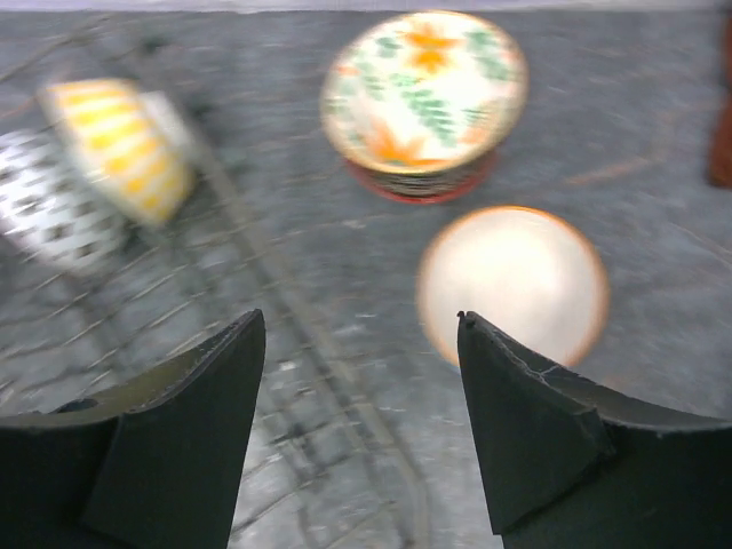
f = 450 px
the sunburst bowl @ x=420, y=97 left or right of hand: right
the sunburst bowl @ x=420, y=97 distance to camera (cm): 33.1
